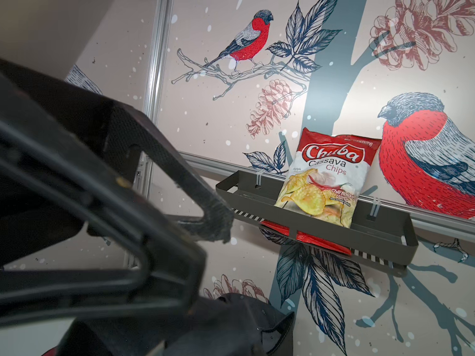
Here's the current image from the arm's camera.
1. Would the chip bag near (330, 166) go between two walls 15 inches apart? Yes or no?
Yes
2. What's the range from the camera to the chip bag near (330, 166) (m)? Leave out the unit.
0.457
